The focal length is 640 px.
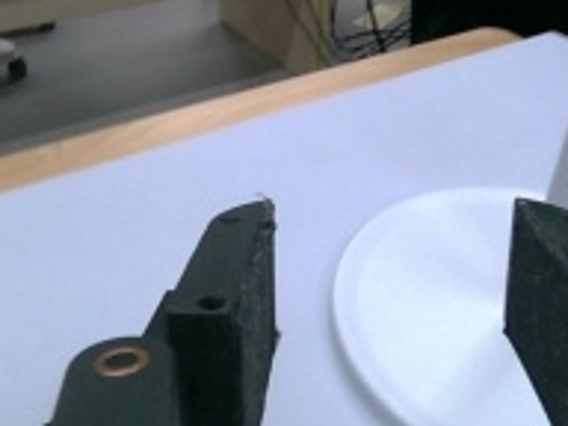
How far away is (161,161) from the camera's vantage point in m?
0.459

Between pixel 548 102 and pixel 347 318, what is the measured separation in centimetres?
31.4

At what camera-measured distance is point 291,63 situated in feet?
6.416

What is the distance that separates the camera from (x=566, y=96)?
0.540m

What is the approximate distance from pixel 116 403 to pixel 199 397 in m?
0.015

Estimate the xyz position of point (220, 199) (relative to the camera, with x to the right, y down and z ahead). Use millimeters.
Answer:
(-40, -9, 424)

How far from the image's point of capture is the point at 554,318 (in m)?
0.085

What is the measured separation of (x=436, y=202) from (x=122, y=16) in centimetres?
209.6

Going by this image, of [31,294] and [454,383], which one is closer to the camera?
[454,383]

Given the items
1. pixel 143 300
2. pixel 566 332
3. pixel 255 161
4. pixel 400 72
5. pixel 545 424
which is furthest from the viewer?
pixel 400 72

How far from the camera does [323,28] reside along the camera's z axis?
5.905 ft

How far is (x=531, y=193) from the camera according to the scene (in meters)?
0.430

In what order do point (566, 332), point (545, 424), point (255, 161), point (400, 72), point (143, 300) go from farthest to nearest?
point (400, 72) > point (255, 161) > point (143, 300) > point (545, 424) > point (566, 332)

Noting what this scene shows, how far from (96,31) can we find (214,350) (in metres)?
2.279

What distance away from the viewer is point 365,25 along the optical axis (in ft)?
6.736

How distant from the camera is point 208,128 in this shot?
0.513 m

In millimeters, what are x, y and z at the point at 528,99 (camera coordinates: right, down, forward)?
(210, -98, 537)

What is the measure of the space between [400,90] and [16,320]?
357 millimetres

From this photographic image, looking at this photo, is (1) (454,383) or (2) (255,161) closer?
(1) (454,383)

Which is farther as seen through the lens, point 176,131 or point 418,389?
point 176,131

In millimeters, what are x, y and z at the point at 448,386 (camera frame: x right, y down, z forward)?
(78, 82, 300)

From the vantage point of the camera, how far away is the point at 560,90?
0.550 metres

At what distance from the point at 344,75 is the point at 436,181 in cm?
18.7
